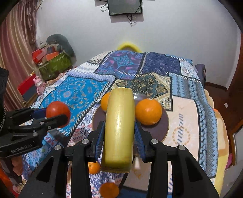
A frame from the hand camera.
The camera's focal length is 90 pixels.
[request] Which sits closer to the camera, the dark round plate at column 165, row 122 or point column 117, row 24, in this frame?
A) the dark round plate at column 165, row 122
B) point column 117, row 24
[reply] A
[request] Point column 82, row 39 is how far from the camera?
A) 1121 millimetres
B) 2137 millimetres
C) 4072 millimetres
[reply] A
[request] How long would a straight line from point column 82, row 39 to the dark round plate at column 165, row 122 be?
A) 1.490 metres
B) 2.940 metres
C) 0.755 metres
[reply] A
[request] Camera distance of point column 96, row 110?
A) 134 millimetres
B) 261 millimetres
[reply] B
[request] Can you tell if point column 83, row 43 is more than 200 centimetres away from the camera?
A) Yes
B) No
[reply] B
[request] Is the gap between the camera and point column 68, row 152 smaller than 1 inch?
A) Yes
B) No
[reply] B
